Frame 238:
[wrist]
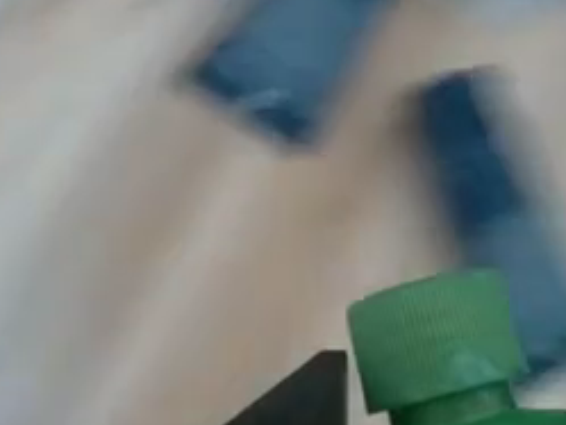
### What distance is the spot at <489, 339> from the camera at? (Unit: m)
0.088

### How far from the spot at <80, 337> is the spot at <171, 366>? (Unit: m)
0.026

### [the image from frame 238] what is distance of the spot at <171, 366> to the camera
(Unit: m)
0.217

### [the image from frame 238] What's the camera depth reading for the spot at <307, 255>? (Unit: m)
0.235

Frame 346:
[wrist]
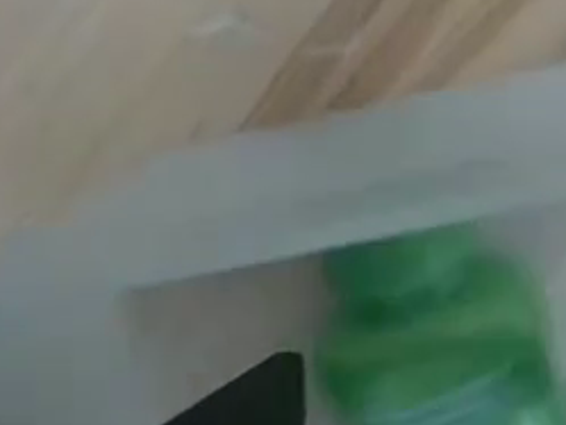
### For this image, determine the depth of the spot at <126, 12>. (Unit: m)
0.112

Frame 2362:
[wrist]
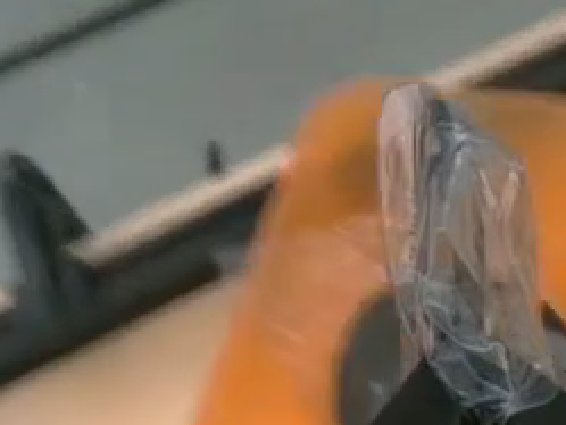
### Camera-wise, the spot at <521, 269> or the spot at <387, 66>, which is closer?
spot at <521, 269>

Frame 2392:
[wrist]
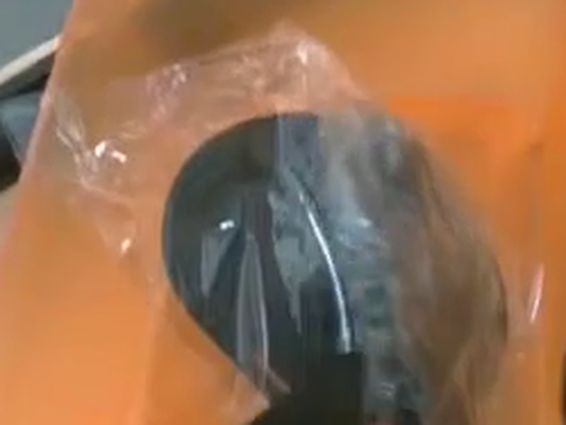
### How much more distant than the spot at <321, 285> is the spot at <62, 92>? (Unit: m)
0.038

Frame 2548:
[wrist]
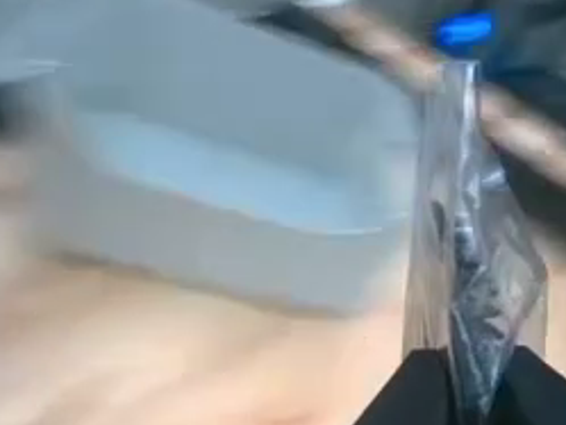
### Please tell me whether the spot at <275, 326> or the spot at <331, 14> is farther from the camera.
spot at <331, 14>

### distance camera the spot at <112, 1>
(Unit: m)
0.407

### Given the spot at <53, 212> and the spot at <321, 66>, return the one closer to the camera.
spot at <53, 212>

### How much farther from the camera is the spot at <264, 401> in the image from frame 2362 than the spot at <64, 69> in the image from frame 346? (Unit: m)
0.080

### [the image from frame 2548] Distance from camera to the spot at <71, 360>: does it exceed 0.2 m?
Yes.

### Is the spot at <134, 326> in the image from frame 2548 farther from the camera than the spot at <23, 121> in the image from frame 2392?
Yes.

